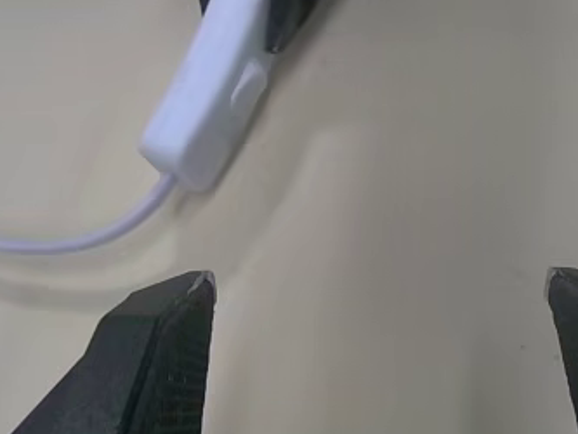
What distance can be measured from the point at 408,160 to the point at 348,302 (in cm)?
4.2

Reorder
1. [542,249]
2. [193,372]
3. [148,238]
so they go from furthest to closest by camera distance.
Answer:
[148,238] → [542,249] → [193,372]

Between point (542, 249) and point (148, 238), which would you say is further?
point (148, 238)

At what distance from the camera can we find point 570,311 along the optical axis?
0.096 metres

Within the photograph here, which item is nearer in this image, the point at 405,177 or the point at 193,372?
the point at 193,372

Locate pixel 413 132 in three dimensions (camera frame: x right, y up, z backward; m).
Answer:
(0.034, 0.023, -0.185)

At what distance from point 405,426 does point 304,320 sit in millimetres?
36

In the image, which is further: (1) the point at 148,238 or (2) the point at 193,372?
(1) the point at 148,238

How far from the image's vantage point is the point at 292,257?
0.178 m

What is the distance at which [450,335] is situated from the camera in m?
0.158

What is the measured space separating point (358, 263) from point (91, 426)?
0.113 m

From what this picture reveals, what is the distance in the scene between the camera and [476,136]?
0.180 m

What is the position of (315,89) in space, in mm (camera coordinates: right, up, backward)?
(8, 37, -200)

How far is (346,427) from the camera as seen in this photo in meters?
0.154

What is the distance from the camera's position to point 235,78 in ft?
0.582

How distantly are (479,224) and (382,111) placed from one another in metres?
0.044

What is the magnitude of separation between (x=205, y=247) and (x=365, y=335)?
0.166 ft

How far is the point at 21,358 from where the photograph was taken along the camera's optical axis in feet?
0.609

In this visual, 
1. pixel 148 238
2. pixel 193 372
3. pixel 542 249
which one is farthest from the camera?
pixel 148 238

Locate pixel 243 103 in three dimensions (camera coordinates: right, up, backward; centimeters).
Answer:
(-1.2, 3.0, -18.3)

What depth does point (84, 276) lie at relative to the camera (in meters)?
0.191

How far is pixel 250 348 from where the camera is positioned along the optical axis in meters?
0.170

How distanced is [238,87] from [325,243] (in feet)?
0.152
